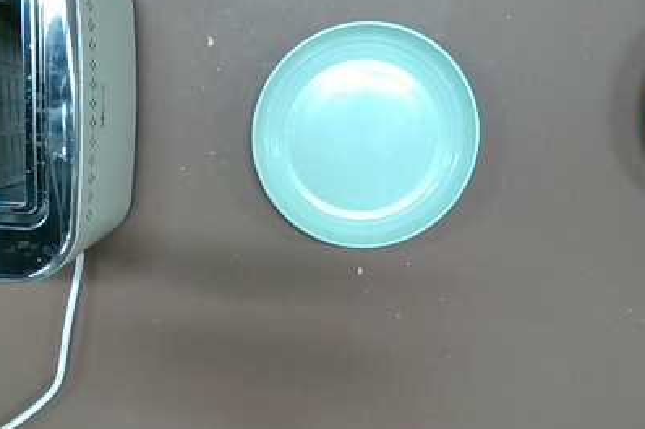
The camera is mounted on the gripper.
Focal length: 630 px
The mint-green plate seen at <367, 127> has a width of 19.8 cm.
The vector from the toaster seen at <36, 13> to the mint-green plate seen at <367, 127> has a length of 30.0 cm.
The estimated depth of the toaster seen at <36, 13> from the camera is 39.3 cm.
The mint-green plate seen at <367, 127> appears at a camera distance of 56.7 cm.
